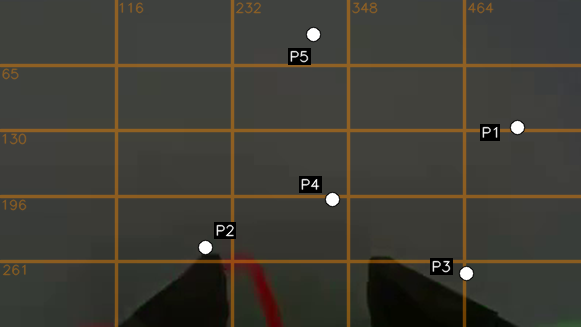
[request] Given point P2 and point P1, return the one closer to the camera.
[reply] point P2
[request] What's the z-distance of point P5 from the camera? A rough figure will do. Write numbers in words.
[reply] one hundred seventy-eight millimetres
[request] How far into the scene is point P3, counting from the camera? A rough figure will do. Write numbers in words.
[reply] one hundred ninety millimetres
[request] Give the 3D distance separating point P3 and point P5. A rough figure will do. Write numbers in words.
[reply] one hundred ten millimetres
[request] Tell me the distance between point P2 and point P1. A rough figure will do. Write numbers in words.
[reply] one hundred thirty-one millimetres
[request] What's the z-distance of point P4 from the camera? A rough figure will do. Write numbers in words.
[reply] one hundred seventy-nine millimetres
